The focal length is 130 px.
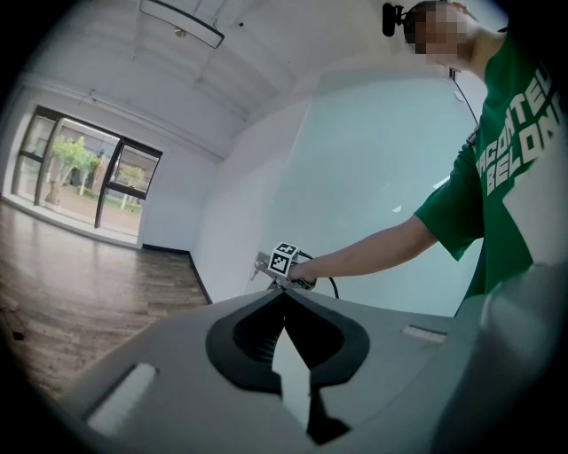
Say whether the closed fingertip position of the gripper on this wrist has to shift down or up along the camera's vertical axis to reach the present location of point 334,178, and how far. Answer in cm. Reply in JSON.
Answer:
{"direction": "up", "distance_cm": 31.3}

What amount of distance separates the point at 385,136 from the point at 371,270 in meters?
0.749

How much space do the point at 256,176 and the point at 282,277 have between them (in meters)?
1.164

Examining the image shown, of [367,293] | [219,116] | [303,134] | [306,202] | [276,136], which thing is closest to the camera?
[367,293]

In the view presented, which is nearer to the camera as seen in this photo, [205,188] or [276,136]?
[276,136]

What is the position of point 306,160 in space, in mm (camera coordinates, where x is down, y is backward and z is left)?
(-450, -901, -158)

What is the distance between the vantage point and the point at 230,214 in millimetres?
1507

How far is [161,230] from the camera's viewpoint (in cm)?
203.9

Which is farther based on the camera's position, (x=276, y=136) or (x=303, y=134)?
(x=276, y=136)

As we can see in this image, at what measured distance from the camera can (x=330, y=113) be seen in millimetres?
852

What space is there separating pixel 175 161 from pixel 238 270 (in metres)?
2.363

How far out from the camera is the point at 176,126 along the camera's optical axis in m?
1.405

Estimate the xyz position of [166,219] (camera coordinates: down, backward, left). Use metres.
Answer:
(-0.080, -2.067, 2.245)

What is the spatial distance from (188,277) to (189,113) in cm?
284.4

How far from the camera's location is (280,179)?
41.03 inches

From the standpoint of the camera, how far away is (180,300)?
1255 millimetres

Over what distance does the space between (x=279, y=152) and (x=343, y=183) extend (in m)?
0.768

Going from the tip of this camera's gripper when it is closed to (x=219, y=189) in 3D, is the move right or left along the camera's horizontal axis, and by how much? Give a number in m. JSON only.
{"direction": "left", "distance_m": 1.058}

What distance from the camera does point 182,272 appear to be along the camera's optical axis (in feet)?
5.974

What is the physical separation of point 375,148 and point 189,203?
2.910 meters

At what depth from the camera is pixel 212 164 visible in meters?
2.391

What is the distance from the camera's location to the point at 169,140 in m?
1.750

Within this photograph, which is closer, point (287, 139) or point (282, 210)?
point (282, 210)

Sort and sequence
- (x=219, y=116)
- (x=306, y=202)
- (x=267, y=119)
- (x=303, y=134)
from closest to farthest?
(x=306, y=202) → (x=303, y=134) → (x=267, y=119) → (x=219, y=116)

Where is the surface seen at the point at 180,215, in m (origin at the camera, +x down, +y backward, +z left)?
(-0.152, -2.240, 2.030)

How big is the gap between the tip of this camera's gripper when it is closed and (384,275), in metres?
0.572

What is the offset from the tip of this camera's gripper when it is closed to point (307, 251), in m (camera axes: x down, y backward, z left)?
(0.102, -0.622, -0.120)
